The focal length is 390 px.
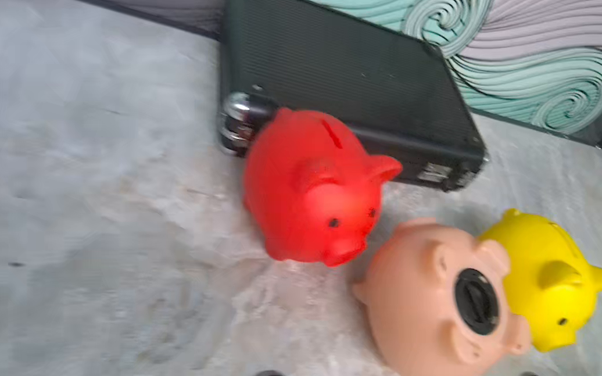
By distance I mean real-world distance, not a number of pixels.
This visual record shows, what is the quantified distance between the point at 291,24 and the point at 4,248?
1.044 feet

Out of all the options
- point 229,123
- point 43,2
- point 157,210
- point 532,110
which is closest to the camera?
point 157,210

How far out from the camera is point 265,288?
315 millimetres

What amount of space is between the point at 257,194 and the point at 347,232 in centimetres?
7.4

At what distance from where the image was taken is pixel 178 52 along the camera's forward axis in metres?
0.445

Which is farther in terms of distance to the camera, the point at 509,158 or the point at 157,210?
the point at 509,158

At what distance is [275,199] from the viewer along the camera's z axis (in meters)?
0.286

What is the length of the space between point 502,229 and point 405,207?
0.338ft

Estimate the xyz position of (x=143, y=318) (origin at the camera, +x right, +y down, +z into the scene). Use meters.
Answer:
(-0.108, 0.086, 0.276)

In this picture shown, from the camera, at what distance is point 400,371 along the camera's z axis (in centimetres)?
27.9

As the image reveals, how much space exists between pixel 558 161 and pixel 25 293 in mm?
722

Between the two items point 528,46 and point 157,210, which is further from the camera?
point 528,46

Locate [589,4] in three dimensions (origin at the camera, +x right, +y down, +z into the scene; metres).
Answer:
(0.421, -0.249, 0.549)

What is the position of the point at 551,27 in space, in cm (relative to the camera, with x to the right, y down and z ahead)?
(37.8, -22.5, 57.0)

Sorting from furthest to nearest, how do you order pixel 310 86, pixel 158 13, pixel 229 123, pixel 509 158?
pixel 509 158
pixel 158 13
pixel 310 86
pixel 229 123

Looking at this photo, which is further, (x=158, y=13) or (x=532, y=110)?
(x=532, y=110)

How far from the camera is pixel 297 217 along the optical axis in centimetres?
27.9

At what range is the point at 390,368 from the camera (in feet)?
1.019

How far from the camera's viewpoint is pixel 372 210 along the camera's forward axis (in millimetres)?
292

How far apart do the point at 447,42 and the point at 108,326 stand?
53.9 centimetres

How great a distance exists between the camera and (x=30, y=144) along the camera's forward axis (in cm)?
32.7

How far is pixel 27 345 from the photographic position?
24.9 cm

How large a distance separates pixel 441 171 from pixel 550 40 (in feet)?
1.125
